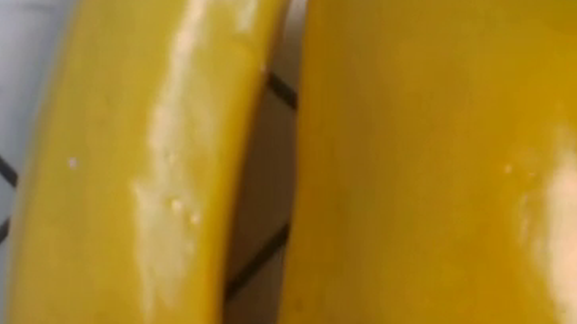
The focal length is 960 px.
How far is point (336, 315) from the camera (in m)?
0.117
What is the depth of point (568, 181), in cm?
10.5
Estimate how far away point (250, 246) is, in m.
0.182
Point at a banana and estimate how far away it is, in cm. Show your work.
Pixel: (142, 204)
Edges: (31, 156), (234, 196)
Size in the image = √((234 − 31)² + (196 − 156)²) = 207 px
Actual size ≈ 3.3 cm
Depth = focal length × actual size ÷ size in the image = 960 × 3.3 ÷ 207 = 15.3 cm
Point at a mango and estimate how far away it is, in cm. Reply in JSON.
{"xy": [484, 283], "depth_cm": 10.6}
